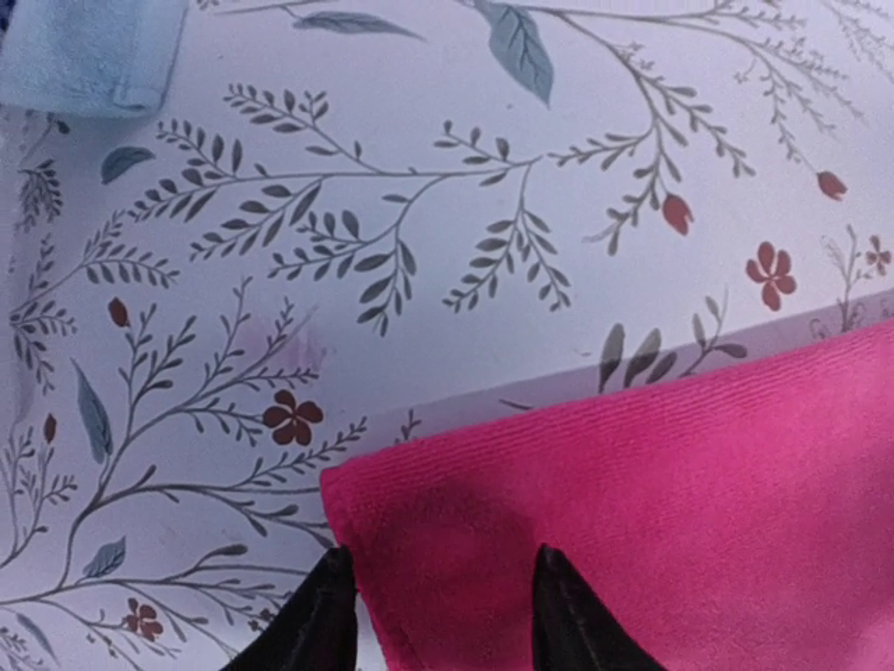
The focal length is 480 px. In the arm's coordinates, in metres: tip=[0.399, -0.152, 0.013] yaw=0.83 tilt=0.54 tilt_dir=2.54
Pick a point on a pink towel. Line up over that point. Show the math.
Pink towel: at (721, 502)
Going straight down, the gripper lands at: (445, 563)
Error right in the image ≈ 0.064 m
Error up in the image ≈ 0.011 m
Image right, in the arm's axes = (cos(yaw), sin(yaw)) = (cos(0.83), sin(0.83)) = (0.675, 0.738)
Image up, in the arm's axes = (-sin(yaw), cos(yaw)) = (-0.738, 0.675)
Move = error right × image right + error up × image up = 0.064 × (0.675, 0.738) + 0.011 × (-0.738, 0.675) = (0.035, 0.055) m
Goal = tip + move = (0.399, -0.152) + (0.035, 0.055) = (0.434, -0.097) m
Length of the move = √(0.035² + 0.055²) = 0.065 m
Lined up before moving (within 0.02 m)? 0.065 ≥ 0.02, so no
